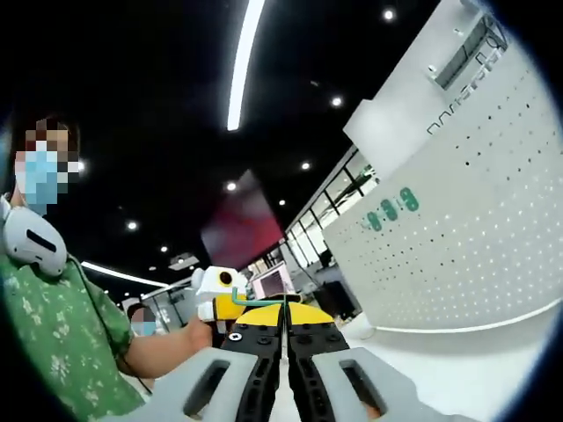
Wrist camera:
- Checking: how far is point x=346, y=202 from my camera right now? Report lengths in m. Roughly is fine.
- 4.4m
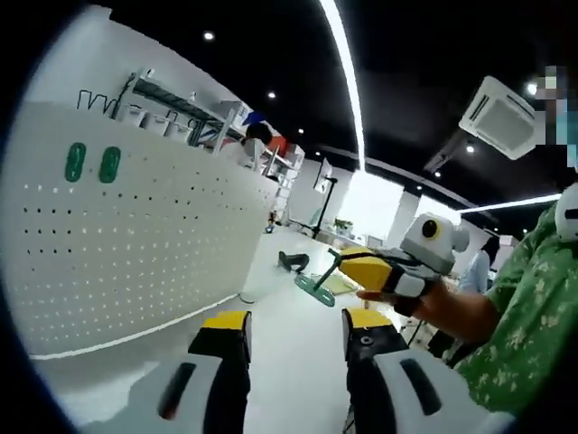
- Checking: how far is point x=242, y=316 from my camera right now? Report lengths in m. Roughly is fine.
- 0.1m
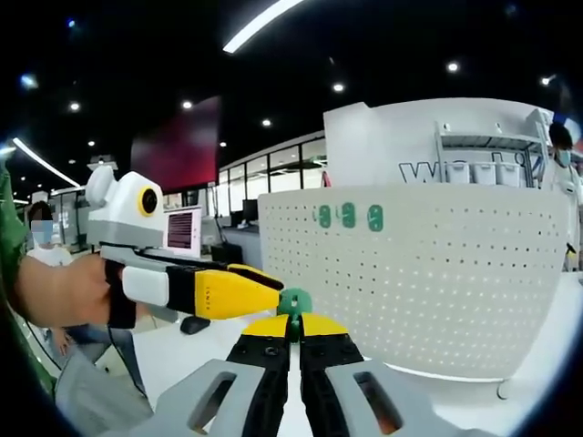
- Checking: how far is point x=224, y=227 from my camera right now? Report lengths in m. Roughly is fine.
- 3.0m
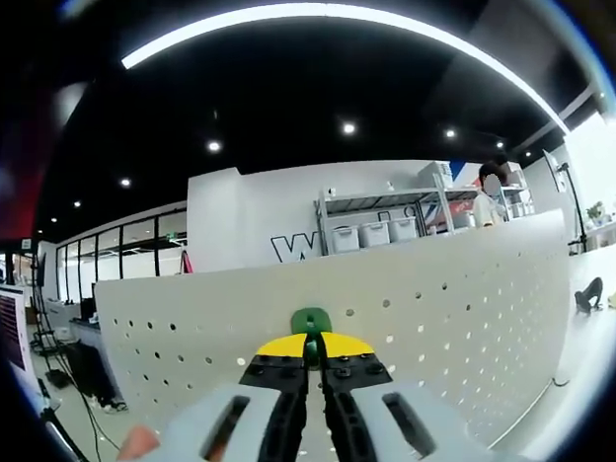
- Checking: how far is the green hook located at x=311, y=321 from my camera right now? Report lengths in m. Roughly is fine.
- 0.1m
